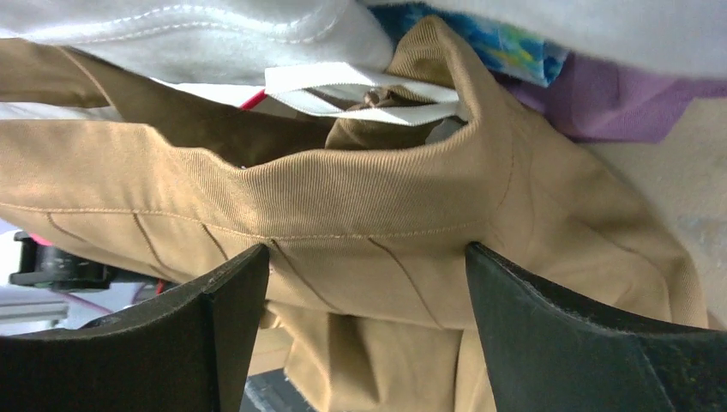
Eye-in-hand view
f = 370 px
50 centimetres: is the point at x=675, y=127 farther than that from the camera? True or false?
False

